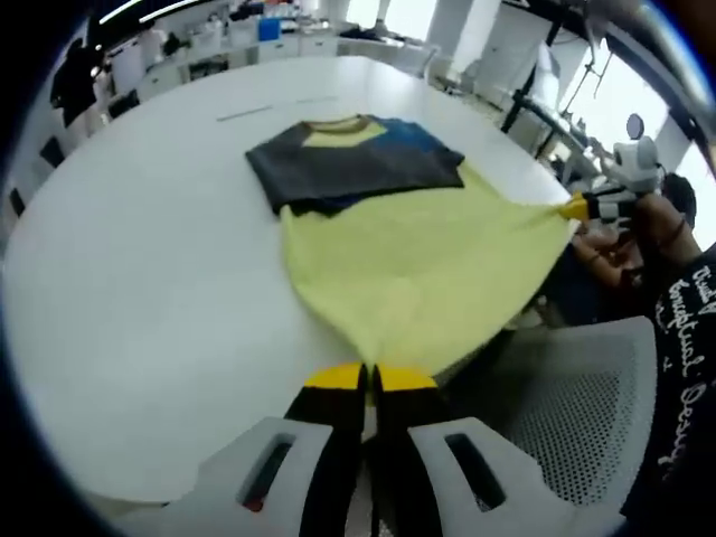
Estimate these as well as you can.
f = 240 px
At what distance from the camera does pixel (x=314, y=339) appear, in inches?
7.4 in
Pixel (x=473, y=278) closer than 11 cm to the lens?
nope
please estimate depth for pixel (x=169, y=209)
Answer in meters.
0.227 m
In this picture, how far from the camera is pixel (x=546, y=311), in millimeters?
756 mm
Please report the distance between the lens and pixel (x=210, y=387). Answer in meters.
0.146 m
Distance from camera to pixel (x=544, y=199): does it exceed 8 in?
yep
